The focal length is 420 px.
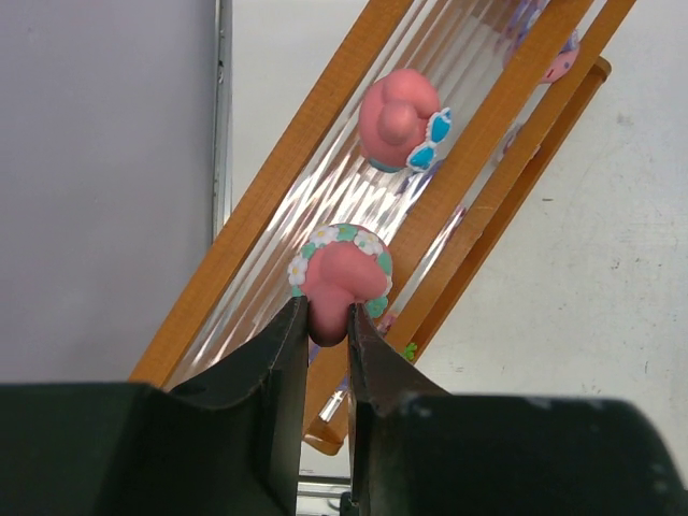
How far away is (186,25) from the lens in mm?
500

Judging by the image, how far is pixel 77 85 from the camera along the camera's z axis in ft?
1.07

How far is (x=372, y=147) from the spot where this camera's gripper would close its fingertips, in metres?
0.09

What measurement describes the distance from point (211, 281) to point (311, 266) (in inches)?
4.56

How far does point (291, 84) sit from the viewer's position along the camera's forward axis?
0.54 metres

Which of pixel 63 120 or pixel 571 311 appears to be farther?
pixel 571 311

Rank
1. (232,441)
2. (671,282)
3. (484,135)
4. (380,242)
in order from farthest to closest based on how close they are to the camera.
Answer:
1. (671,282)
2. (484,135)
3. (380,242)
4. (232,441)

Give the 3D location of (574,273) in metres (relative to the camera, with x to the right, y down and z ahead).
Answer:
(0.281, 0.013, 0.507)

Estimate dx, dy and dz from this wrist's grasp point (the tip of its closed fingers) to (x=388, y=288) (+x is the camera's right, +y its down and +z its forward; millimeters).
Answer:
(23, -7, 10)

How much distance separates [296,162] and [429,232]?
85 millimetres

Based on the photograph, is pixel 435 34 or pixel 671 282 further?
pixel 671 282

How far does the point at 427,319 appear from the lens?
50.4cm

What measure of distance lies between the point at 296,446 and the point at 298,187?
167 mm

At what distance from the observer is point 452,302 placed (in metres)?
0.50

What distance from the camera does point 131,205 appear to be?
0.40 metres

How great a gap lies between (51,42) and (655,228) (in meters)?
0.63

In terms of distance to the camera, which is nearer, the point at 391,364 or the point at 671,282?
the point at 391,364

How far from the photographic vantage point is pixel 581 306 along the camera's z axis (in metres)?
0.51

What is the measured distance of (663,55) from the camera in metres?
0.50

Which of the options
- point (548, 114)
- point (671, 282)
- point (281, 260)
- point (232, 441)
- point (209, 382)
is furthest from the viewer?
point (671, 282)

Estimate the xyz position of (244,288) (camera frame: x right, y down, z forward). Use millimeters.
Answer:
(-59, 16, 256)

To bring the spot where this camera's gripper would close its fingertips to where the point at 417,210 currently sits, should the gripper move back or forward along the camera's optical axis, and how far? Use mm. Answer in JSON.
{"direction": "forward", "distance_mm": 85}

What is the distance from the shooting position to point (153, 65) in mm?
430

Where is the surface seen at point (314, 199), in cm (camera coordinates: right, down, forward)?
(-1.6, -3.7, 25.0)

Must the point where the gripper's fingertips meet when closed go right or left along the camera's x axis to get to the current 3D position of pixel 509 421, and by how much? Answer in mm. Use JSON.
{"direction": "right", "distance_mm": 18}

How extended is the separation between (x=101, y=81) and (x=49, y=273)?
0.552ft

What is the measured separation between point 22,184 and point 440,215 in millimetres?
275
